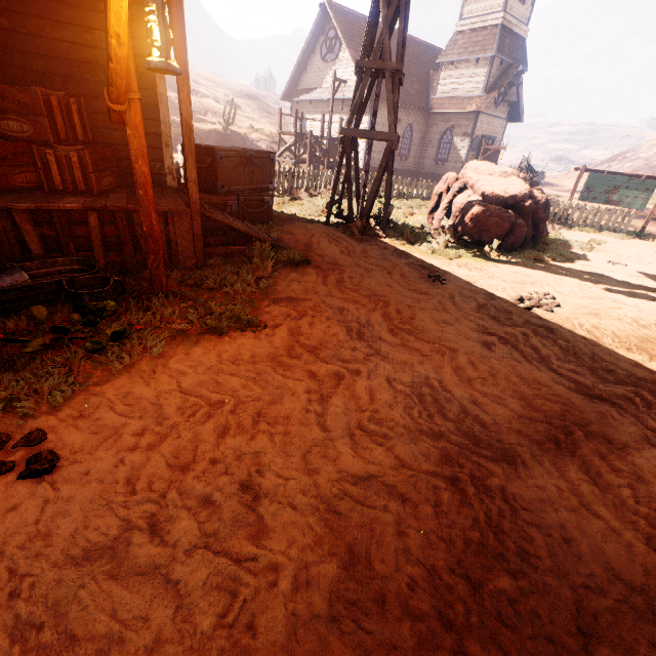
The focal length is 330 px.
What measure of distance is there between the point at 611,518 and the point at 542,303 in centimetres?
420

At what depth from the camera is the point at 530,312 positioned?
17.5ft

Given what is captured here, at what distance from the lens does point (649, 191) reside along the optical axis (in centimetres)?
1319

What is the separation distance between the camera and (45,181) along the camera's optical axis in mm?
4566

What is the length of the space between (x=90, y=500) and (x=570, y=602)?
9.24 ft

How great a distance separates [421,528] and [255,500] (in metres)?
1.07

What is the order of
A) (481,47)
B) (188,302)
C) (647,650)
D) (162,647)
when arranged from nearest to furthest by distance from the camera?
(162,647) → (647,650) → (188,302) → (481,47)

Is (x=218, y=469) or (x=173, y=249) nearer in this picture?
(x=218, y=469)

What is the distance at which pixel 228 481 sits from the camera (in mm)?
2203

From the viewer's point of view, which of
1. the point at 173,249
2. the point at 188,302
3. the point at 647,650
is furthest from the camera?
the point at 173,249

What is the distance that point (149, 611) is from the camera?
1580 mm

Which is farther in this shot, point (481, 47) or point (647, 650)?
point (481, 47)

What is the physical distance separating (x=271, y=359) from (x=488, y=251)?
709 centimetres

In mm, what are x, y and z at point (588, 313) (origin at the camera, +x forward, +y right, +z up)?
(5609, 4461, 254)

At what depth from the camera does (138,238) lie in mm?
4750

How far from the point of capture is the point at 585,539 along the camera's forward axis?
210 centimetres

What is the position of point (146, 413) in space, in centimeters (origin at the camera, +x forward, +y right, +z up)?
(266, -147, -69)

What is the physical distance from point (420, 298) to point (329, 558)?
4230mm

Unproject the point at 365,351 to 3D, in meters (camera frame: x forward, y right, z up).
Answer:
(3.77, 0.43, -0.27)

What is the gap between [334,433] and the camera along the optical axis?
8.71ft

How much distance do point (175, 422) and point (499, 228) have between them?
869 centimetres

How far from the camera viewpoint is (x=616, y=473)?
102 inches
